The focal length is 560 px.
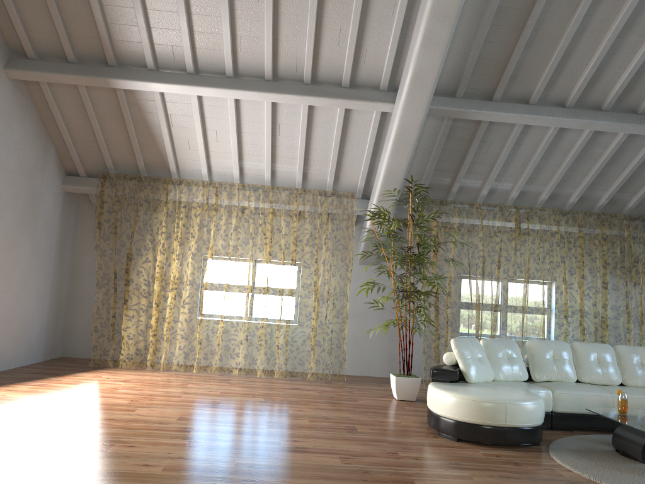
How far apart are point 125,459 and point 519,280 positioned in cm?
1088

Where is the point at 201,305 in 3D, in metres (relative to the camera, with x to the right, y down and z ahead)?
(-4.84, 2.54, 22.39)

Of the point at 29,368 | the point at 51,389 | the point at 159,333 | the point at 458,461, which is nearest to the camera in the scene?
the point at 458,461

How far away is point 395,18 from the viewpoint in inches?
217

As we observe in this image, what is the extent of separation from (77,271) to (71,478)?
227 inches

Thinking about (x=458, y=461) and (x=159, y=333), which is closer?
(x=458, y=461)

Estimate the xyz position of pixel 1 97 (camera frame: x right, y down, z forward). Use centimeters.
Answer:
(-341, -153, 594)

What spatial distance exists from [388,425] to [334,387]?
2.07 meters

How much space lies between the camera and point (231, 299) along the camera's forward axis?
49.7ft

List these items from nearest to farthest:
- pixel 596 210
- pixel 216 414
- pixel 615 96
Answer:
pixel 216 414 < pixel 615 96 < pixel 596 210

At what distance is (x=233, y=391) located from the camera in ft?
19.9

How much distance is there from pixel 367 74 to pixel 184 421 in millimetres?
4018

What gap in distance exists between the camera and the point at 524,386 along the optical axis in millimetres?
5227

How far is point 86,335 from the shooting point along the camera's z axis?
26.6 feet

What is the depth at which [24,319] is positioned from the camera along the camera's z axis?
22.5ft

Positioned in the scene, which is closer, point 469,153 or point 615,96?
point 615,96

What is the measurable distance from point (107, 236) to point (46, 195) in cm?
1005

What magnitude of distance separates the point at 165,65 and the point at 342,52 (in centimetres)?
196

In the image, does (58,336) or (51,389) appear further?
(58,336)

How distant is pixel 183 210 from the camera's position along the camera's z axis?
1609 cm

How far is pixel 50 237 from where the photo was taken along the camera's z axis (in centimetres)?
738

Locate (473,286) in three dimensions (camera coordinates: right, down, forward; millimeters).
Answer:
(3518, 1035, 13025)

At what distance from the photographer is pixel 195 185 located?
52.5ft
